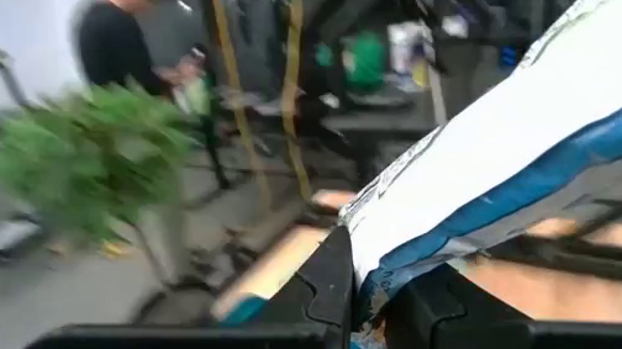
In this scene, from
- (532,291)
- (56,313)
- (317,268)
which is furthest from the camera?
(56,313)

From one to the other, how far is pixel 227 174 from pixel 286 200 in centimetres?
99.3

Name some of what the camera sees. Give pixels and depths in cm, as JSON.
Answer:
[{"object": "wrapper", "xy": [383, 270], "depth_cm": 8.2}]

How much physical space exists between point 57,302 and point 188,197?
1.33 meters

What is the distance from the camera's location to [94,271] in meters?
2.72

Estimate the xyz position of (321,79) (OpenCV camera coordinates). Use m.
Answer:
(0.070, -0.617, 2.590)

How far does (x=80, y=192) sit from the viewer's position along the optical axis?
0.42 meters

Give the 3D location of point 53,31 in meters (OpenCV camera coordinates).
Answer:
(-2.208, -1.231, 3.452)

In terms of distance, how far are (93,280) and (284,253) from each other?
2.30 metres

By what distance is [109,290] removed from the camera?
2.49 m

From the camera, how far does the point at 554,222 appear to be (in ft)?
2.56

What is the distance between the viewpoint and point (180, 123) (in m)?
0.48

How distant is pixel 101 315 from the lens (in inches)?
89.68

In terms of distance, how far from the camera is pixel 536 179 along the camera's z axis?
65 millimetres

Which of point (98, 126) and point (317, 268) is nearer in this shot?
point (317, 268)

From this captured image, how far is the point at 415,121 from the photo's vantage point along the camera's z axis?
3.570ft

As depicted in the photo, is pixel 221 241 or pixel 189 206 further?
pixel 189 206

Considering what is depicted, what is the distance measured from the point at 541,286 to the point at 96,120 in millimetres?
673
